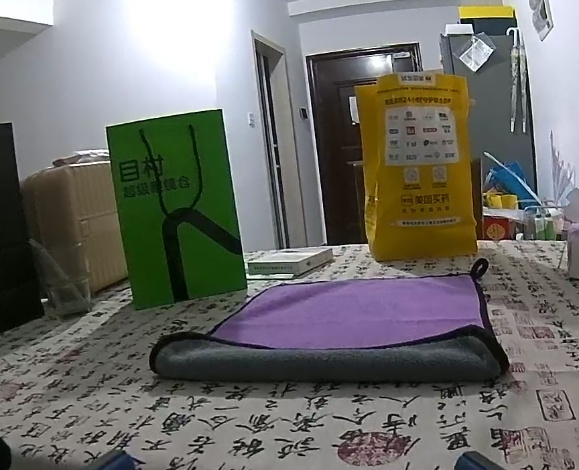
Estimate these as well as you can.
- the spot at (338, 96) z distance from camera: 512.1 centimeters
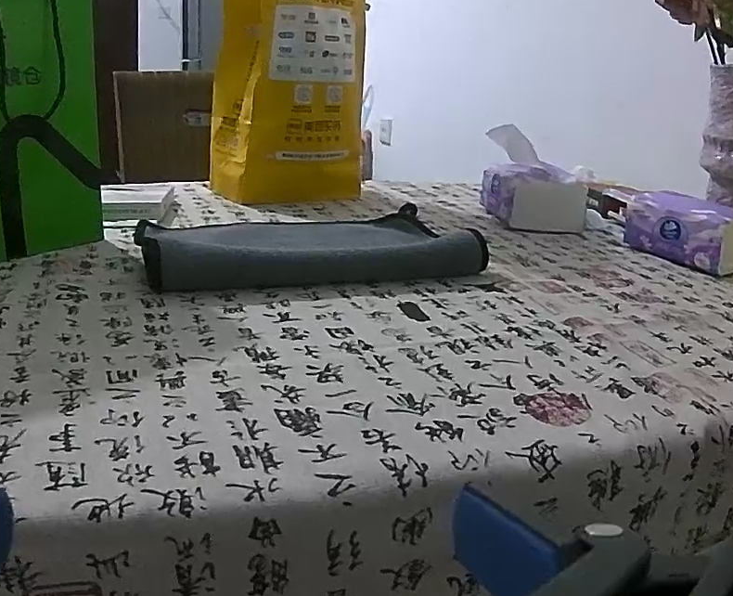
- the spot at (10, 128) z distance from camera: 55.0 centimeters
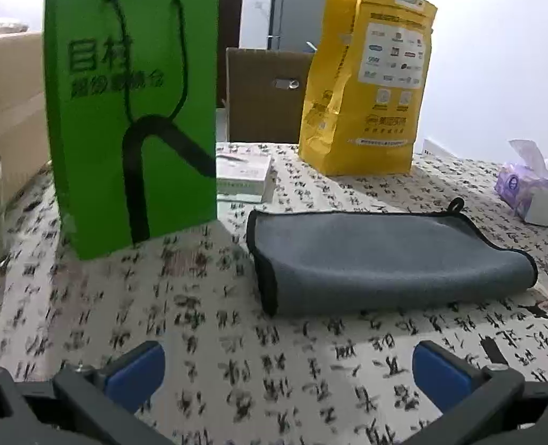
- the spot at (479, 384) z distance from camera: 9.0 centimeters
